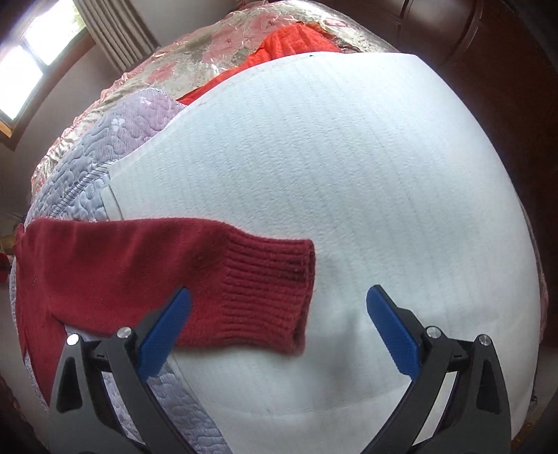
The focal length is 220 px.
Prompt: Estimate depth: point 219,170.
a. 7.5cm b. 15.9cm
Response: b

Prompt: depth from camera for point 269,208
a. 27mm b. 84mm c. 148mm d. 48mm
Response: c

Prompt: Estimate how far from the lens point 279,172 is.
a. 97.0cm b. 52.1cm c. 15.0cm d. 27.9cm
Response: c

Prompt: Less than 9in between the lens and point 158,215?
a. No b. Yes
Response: b

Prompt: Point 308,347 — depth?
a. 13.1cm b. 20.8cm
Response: a

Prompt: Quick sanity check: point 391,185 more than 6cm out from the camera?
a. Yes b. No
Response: a

